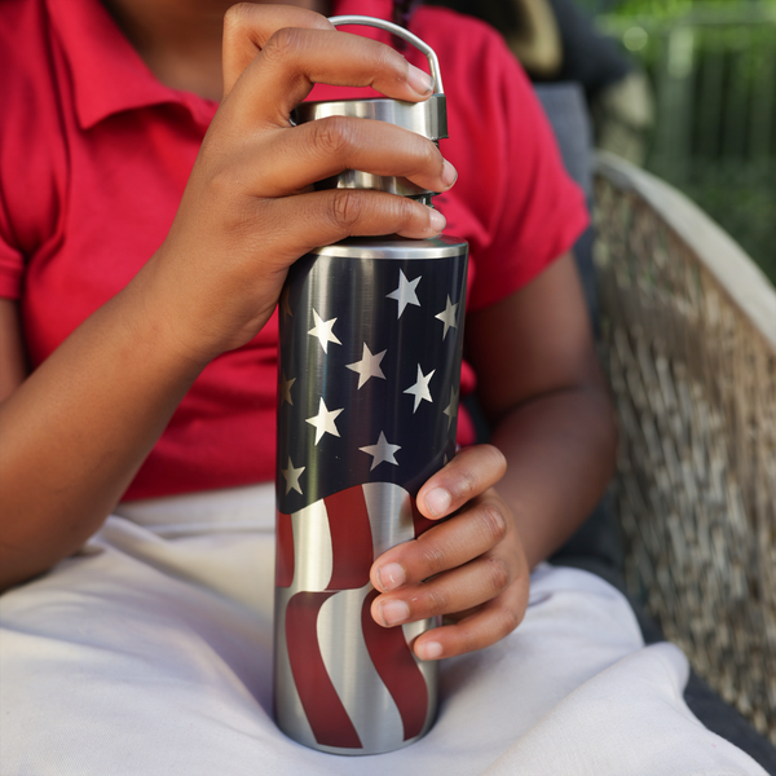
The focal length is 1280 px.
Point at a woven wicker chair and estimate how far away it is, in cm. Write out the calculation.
Location: (693, 428)
Opposite edges: (647, 175), (771, 739)
Apparent size = sqrt((771 - 647)**2 + (739 - 175)**2) = 577 px
Actual size ~ 36.2 cm
Distance from the camera = focal length * actual size / apparent size = 1280 * 36.2 / 577 = 80.3 cm
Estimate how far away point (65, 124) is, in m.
0.640
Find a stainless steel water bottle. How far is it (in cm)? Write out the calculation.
Location: (362, 452)
Opposite edges: (336, 752), (398, 27)
Apparent size = sqrt((398 - 336)**2 + (752 - 27)**2) = 728 px
Actual size ~ 27.8 cm
Distance from the camera = focal length * actual size / apparent size = 1280 * 27.8 / 728 = 48.9 cm
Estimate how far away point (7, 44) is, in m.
0.649
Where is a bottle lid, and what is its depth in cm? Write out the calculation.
Location: (384, 111)
Opposite edges: (375, 189), (397, 25)
Apparent size = sqrt((397 - 375)**2 + (189 - 25)**2) = 165 px
Actual size ~ 6.0 cm
Distance from the camera = focal length * actual size / apparent size = 1280 * 6.0 / 165 = 46.5 cm
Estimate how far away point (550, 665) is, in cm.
55.8
